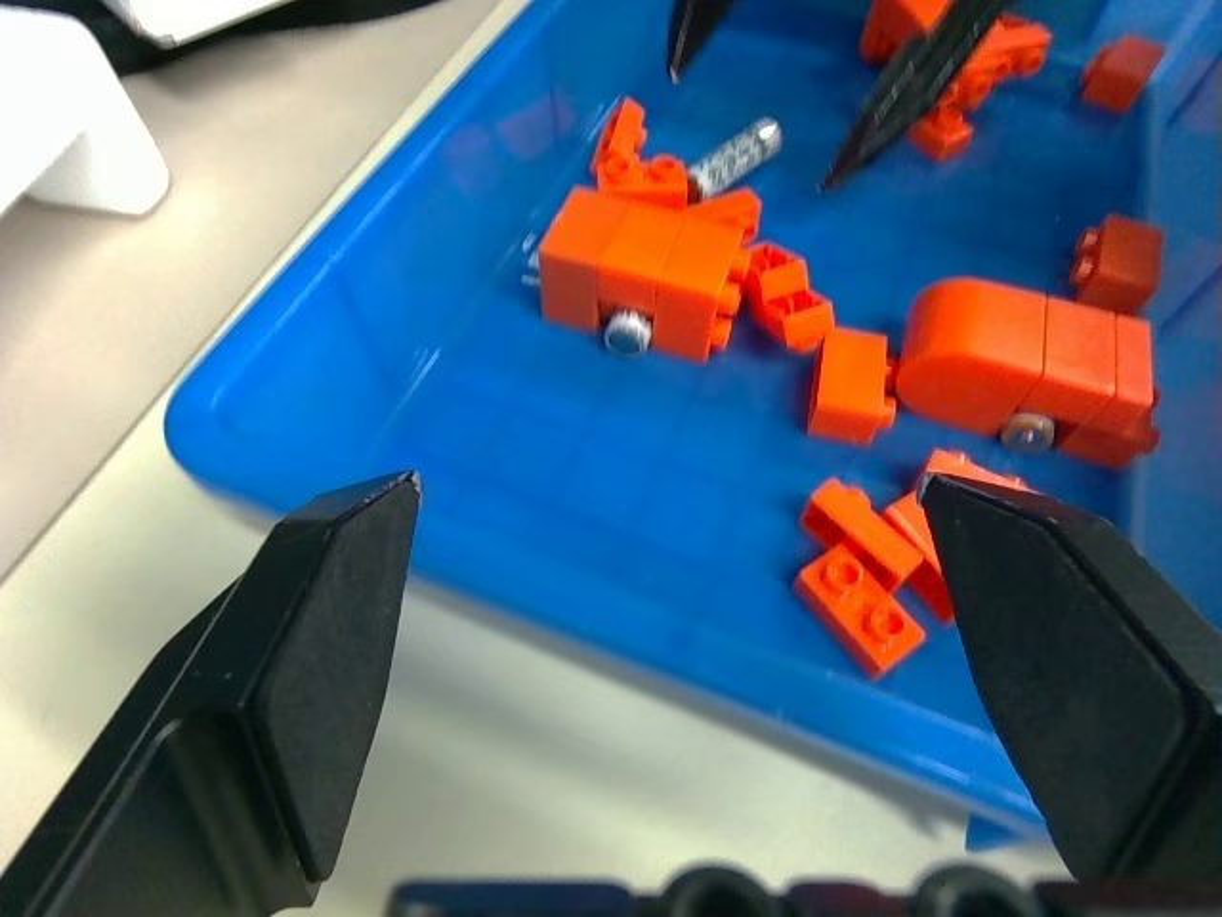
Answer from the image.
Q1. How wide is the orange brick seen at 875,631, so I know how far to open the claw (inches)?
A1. 0.6

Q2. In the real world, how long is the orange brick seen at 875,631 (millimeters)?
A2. 29

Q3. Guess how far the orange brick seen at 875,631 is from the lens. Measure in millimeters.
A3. 171

